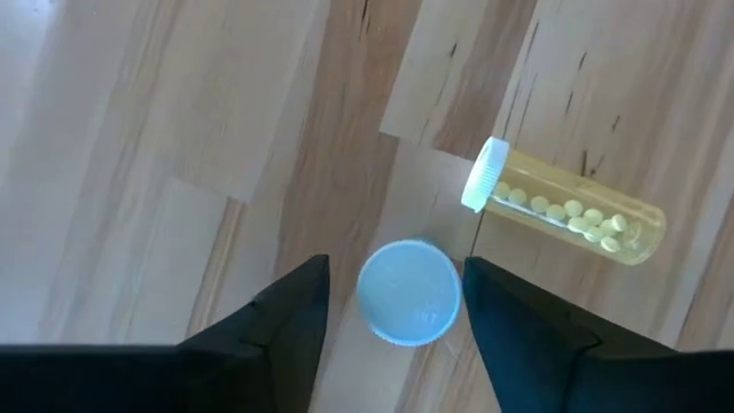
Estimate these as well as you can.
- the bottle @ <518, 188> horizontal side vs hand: Right.
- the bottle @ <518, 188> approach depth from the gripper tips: 50 millimeters.
